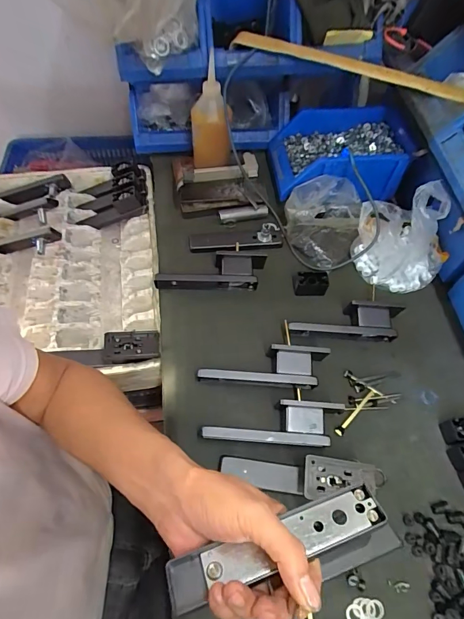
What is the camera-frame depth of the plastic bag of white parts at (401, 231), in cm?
60.1
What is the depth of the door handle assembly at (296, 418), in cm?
48.9
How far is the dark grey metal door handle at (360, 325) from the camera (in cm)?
58.6
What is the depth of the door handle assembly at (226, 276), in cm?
61.7
